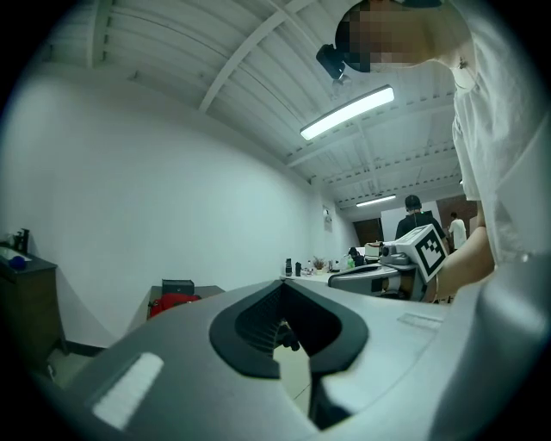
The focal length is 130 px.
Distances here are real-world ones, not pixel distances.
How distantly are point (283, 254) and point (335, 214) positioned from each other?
2167mm

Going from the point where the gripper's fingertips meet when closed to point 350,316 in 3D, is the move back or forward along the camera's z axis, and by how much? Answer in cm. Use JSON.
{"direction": "back", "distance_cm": 6.0}

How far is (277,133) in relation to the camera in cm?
187.2

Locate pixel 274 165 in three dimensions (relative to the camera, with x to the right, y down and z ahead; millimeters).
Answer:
(-58, -920, 2146)

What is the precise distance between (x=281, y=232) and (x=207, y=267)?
1167 millimetres

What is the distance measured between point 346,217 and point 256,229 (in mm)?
4060

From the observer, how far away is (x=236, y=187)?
1.527 m

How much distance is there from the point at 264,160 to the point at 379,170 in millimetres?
2715

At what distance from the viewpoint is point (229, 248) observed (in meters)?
1.341

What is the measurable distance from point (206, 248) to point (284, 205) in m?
1.391

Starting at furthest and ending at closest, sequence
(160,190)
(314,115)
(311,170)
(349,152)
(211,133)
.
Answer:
(311,170), (349,152), (314,115), (211,133), (160,190)

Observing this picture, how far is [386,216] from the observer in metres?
4.168

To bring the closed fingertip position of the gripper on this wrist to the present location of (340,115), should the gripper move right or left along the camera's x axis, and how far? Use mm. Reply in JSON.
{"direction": "right", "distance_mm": 677}

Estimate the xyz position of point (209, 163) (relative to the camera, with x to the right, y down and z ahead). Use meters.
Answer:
(-0.763, -0.628, 1.299)

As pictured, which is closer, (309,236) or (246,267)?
(246,267)

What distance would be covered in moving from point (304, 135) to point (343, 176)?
2016 mm

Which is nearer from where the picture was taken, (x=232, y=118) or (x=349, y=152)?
(x=232, y=118)

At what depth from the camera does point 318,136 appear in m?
1.906

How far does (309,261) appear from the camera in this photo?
1.727 m

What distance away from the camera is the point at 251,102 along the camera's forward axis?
4.417ft

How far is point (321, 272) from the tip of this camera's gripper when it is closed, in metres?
1.958

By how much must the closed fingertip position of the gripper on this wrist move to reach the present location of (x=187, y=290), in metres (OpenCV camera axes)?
(-0.696, 0.494, 0.689)

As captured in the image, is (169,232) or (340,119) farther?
(340,119)

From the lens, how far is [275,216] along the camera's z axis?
1.950 meters

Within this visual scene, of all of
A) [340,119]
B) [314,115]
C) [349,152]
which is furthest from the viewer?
[349,152]

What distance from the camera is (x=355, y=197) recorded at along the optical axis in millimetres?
4158

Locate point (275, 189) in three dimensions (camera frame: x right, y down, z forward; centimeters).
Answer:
(-4.0, -48.3, 205.7)
